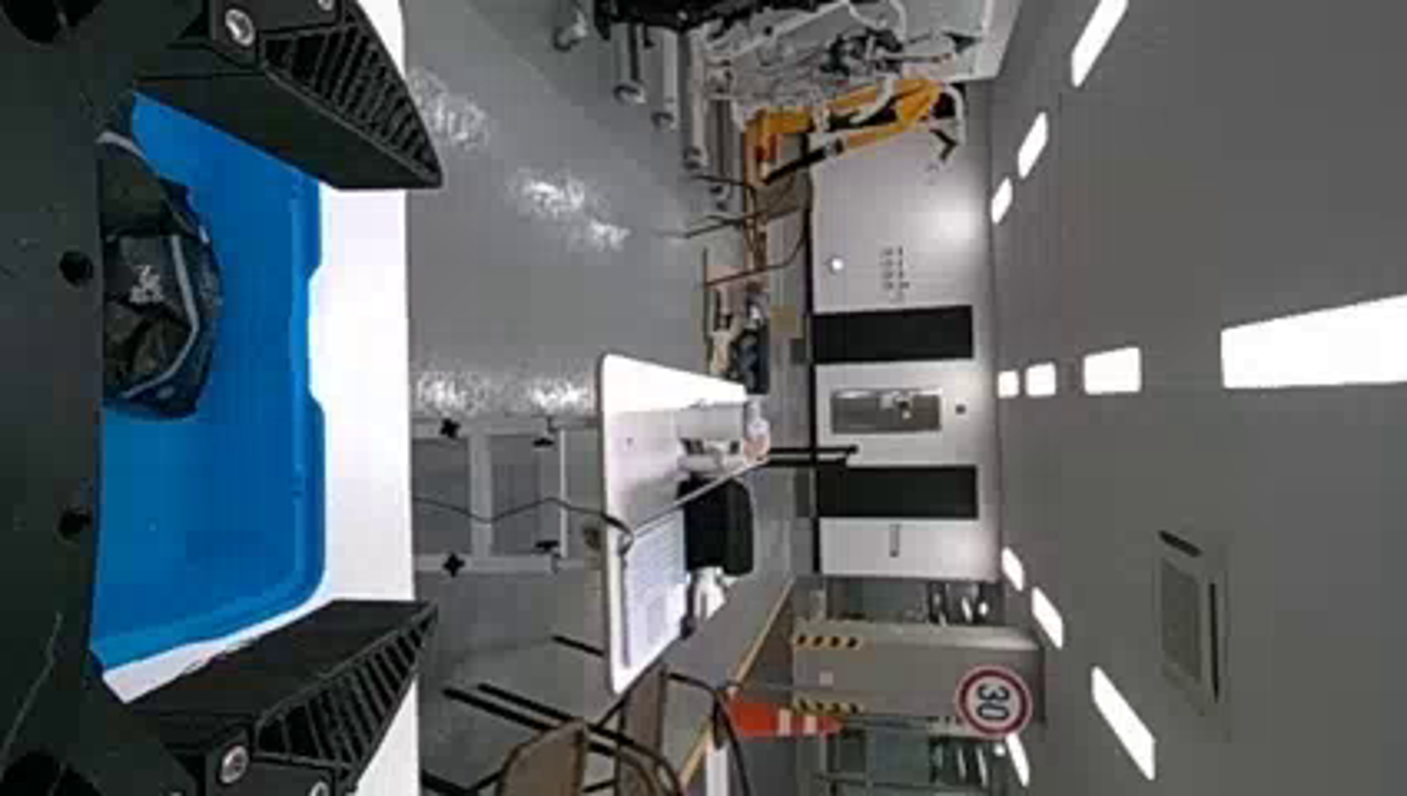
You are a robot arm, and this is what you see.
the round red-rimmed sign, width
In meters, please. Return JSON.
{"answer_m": 0.45}

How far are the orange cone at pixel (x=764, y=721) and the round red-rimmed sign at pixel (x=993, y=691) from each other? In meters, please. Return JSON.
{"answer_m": 1.48}

